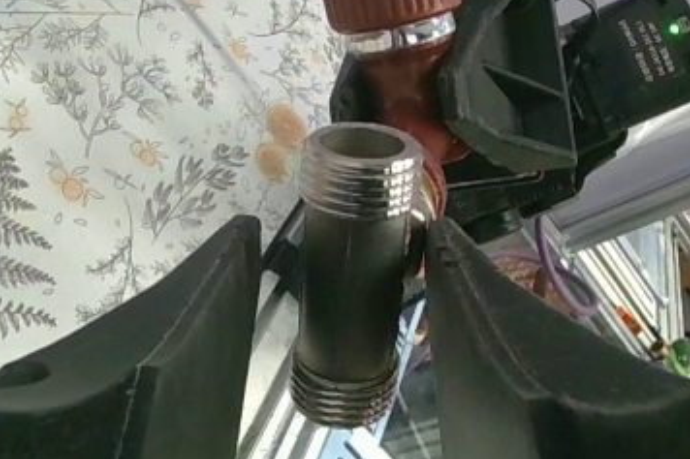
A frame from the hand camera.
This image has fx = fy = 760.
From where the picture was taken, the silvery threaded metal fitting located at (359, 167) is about 13.0 centimetres away.
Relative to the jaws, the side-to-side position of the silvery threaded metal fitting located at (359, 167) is 0.4 centimetres right.
